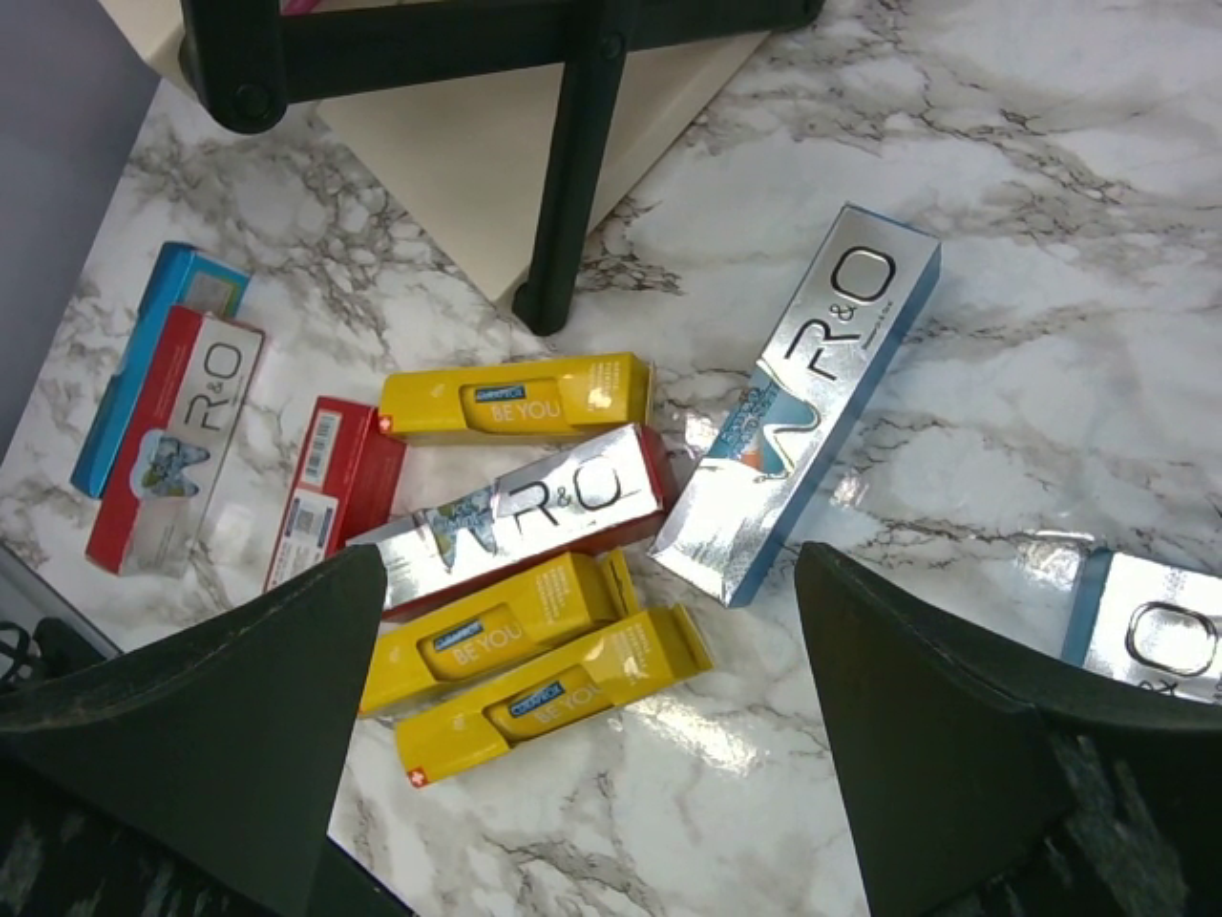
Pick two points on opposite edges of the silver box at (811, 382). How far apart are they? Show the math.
True span: about 18.2 cm
Edges: (698, 584), (901, 225)
Apparent span = sqrt((901 - 698)^2 + (584 - 225)^2) = 412 px
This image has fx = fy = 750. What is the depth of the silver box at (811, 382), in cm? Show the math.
Depth = focal length * true span / apparent span = 750 * 18.2 / 412 = 33.1 cm
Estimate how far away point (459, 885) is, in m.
0.41
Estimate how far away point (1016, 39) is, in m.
0.36
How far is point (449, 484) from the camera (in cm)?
45.3
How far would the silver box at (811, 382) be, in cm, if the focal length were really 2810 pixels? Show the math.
Depth = focal length * true span / apparent span = 2810 * 18.2 / 412 = 124.1 cm
